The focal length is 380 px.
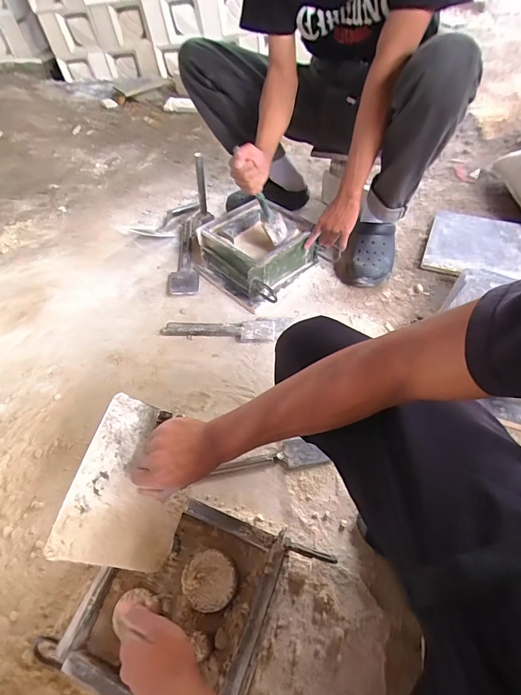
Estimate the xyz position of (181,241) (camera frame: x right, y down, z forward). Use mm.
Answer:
(-239, -322, 1146)

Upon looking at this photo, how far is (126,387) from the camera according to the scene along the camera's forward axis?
0.892 metres

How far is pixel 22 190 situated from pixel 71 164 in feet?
0.714

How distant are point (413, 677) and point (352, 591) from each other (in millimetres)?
123

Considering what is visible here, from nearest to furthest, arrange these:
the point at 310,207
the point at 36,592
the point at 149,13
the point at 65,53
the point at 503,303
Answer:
1. the point at 503,303
2. the point at 36,592
3. the point at 310,207
4. the point at 149,13
5. the point at 65,53

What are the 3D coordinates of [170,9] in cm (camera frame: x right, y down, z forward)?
(-38.7, -146.0, 163.5)

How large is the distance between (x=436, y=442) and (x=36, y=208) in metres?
1.486

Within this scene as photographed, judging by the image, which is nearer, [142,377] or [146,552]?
[146,552]

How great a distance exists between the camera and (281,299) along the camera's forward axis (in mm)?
986

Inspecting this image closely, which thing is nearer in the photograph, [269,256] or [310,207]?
[269,256]

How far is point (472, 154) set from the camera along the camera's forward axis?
1440mm

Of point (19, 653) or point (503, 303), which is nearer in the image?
point (503, 303)

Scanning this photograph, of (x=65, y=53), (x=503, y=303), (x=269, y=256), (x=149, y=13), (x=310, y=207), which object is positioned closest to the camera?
(x=503, y=303)

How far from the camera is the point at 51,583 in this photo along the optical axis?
0.644m

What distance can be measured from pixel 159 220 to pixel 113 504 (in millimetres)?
951

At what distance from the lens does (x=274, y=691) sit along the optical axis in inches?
21.43

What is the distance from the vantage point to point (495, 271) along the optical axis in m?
0.944

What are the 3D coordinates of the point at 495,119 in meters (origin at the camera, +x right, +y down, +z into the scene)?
(1.015, -0.985, 1.632)

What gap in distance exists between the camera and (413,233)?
3.621 feet

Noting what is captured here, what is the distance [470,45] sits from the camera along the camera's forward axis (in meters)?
0.629

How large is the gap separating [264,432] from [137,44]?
2134mm

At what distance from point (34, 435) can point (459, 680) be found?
82.4 centimetres

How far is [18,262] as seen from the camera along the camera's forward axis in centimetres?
115.6
